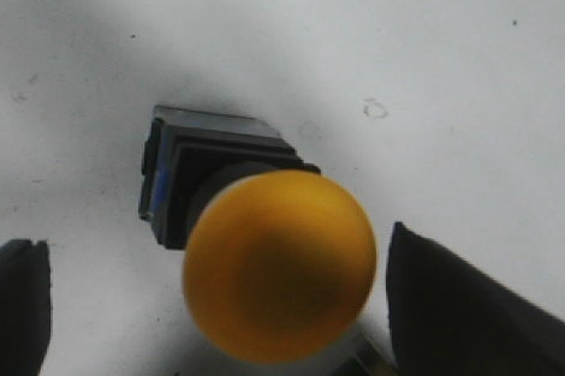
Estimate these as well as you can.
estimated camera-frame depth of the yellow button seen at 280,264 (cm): 11
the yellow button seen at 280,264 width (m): 0.04
